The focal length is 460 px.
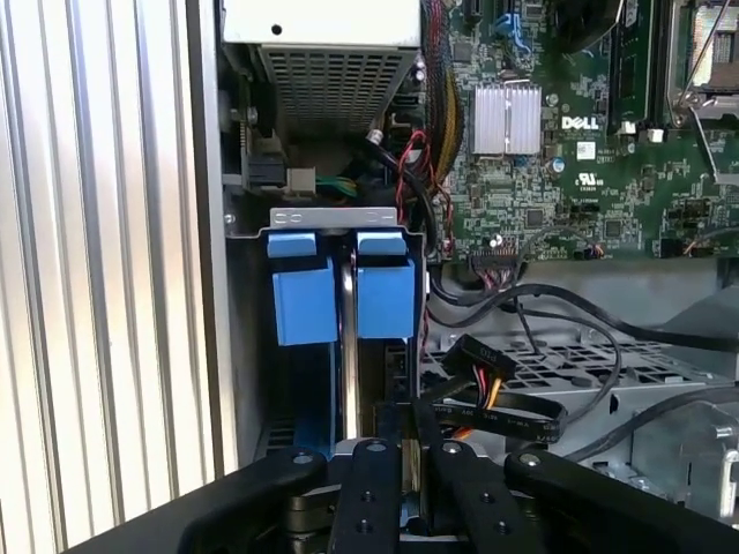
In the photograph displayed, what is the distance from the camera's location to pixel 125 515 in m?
0.326

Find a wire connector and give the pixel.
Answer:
(477,361)

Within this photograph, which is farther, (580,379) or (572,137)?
(572,137)

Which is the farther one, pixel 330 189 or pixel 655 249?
pixel 655 249

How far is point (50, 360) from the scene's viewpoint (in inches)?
12.08

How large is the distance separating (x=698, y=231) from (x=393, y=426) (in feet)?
0.991

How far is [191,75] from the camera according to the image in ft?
0.453

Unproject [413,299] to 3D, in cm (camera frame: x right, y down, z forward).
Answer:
(1.6, 0.6, 16.7)

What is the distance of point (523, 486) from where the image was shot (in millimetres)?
100

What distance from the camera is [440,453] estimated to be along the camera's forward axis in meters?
0.111

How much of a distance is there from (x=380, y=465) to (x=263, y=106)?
0.470 feet

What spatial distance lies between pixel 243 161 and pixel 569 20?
21.4cm

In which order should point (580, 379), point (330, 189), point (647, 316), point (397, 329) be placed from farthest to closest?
point (647, 316) > point (580, 379) > point (330, 189) > point (397, 329)

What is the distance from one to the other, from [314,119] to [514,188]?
0.142 m

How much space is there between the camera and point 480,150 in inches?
11.49

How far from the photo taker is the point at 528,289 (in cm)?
30.7

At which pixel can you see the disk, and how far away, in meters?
(383, 294), 0.164 meters

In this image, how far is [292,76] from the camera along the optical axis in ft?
0.559

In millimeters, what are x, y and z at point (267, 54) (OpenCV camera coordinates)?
(-34, -75, 149)
